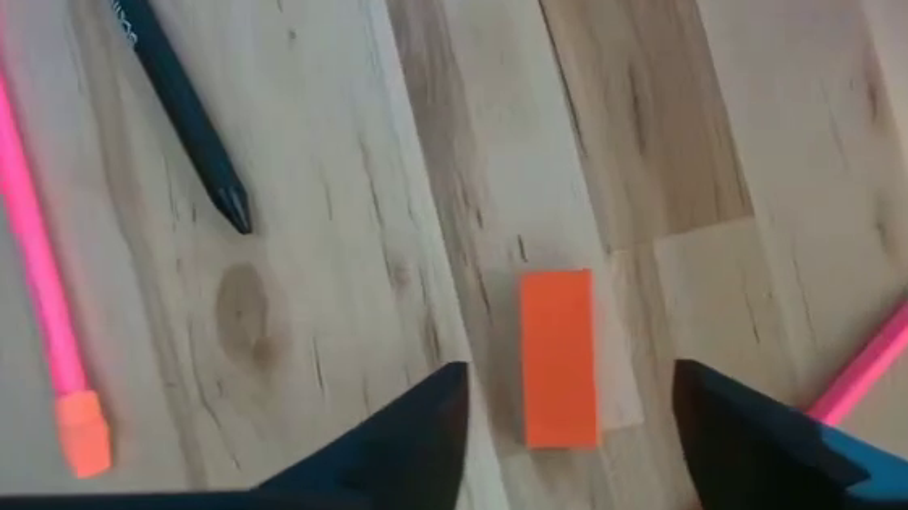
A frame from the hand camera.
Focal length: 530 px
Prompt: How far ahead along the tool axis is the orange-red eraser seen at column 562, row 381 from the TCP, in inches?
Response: about 1.4 in

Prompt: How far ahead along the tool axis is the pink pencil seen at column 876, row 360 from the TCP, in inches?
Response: about 1.2 in

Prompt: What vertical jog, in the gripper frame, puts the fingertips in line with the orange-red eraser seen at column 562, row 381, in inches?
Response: down: 0.8 in

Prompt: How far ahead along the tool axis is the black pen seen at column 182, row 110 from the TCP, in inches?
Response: about 2.6 in

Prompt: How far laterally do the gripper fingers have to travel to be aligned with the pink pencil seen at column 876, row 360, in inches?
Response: right: 3.4 in

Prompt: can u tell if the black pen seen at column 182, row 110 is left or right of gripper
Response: left

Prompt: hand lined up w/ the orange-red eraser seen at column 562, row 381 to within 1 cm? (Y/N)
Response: N

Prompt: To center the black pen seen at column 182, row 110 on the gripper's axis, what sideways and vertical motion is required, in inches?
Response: left: 4.4 in and up: 2.1 in

